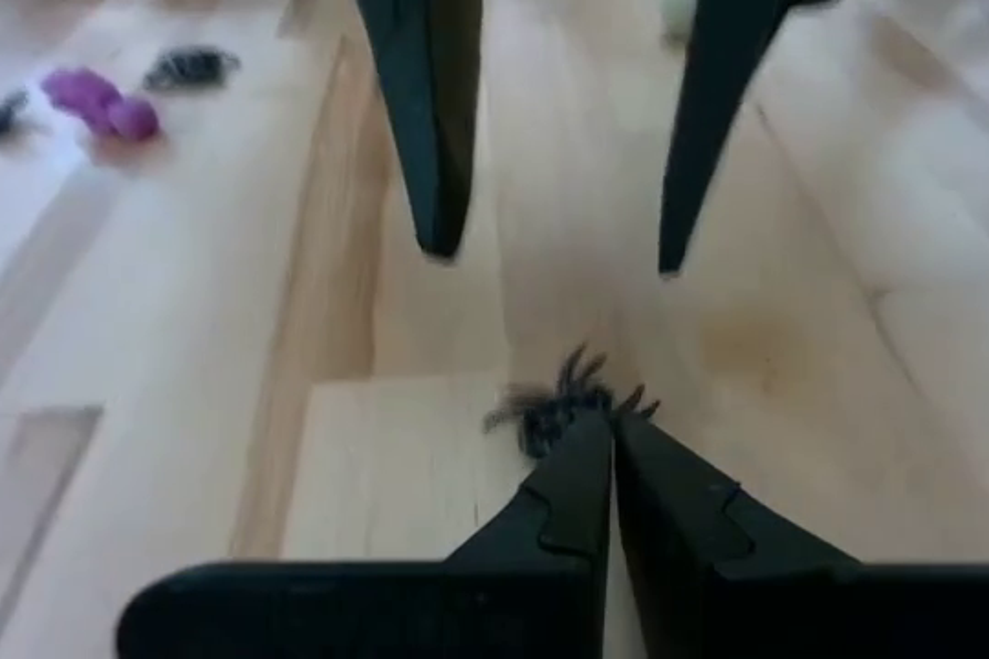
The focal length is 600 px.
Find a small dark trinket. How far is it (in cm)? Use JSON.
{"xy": [193, 64], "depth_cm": 22.4}
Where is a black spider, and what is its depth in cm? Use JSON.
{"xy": [543, 409], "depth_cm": 12.5}
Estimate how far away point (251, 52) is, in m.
0.237
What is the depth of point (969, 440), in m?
0.120
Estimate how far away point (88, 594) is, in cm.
10.2
